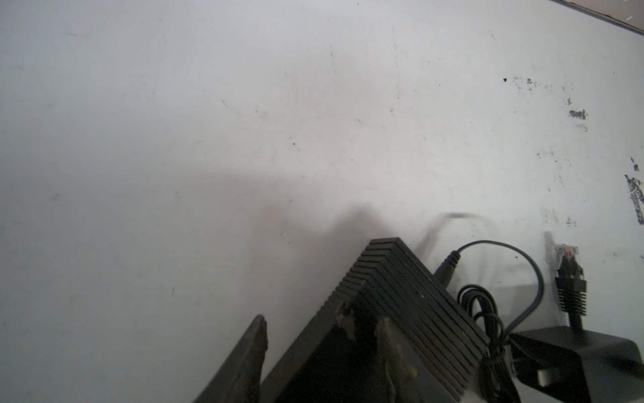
Q1. From the camera's perspective, should a hand pushing the tilted switch at (x=418, y=306) sideways away from the gripper start on its right or left side?
A1. left

Q2. To stretch a string straight from the camera to one object, which needs the longer string, the tilted switch at (x=418, y=306) or the black-booted plug at (x=569, y=275)?
A2. the black-booted plug

Q3. After turning the image 90 degrees counterclockwise, is the black-booted plug at (x=569, y=275) below or above the tilted switch at (x=418, y=306)?
A3. above

Q4. Sorting objects by depth in ascending order, with depth measured from the camera, which comes first, the tilted switch at (x=418, y=306) or the black-booted plug at (x=569, y=275)?
A4. the tilted switch

Q5. Reading the camera's view from left to right, is the gripper reached after the black-booted plug at (x=569, y=275)?
A5. no

